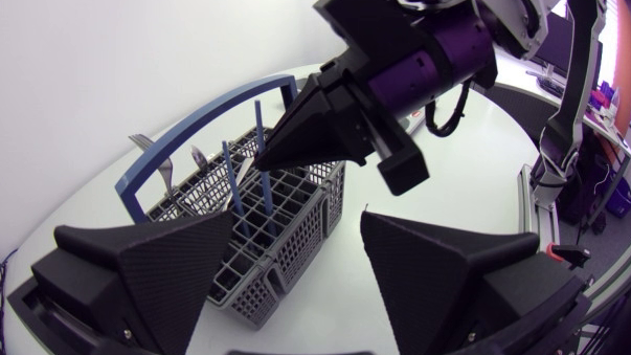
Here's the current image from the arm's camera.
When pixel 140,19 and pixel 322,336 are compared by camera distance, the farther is pixel 140,19.
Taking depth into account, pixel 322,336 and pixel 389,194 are 246 millimeters apart.
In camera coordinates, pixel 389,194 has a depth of 383 millimeters.
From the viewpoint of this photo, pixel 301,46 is 977 millimeters away.
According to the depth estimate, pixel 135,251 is 40 millimeters from the camera.
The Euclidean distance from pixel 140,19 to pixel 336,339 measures 791 millimeters.
